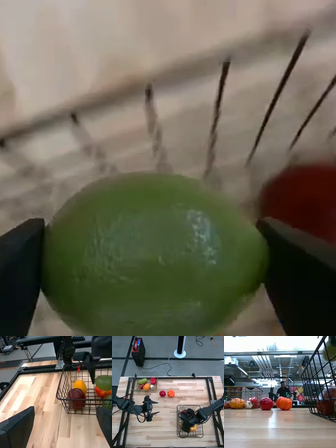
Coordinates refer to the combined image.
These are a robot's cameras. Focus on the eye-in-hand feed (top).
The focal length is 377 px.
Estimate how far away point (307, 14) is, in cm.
25.1
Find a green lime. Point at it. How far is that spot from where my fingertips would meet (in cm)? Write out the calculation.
Where the fingertips would meet: at (161, 238), depth ≈ 10.9 cm
Green lime: at (152, 259), depth ≈ 8.5 cm
Ahead = object depth − fingertip depth = 8.5 − 10.9 = -2.4 cm
Right of the fingertips ≈ -0.4 cm
Down from the fingertips ≈ 0.1 cm
Straight-line distance = √(ahead² + right² + down²) = √((-2.4)² + (-0.4)² + 0.1²) = 2.4 cm
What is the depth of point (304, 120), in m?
0.24
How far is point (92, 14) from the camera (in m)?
0.27
